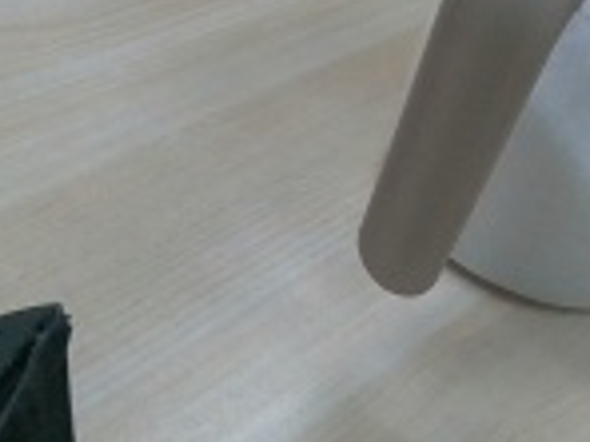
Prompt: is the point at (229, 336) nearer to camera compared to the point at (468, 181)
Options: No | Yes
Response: No

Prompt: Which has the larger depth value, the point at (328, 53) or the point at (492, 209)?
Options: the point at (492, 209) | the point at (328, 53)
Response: the point at (328, 53)

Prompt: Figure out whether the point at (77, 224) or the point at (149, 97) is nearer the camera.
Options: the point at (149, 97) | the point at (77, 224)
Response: the point at (77, 224)

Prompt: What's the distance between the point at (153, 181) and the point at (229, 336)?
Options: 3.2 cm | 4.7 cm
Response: 4.7 cm

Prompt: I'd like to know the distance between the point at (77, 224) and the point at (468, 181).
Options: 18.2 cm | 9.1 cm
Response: 9.1 cm

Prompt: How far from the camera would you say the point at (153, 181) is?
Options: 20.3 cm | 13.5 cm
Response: 20.3 cm

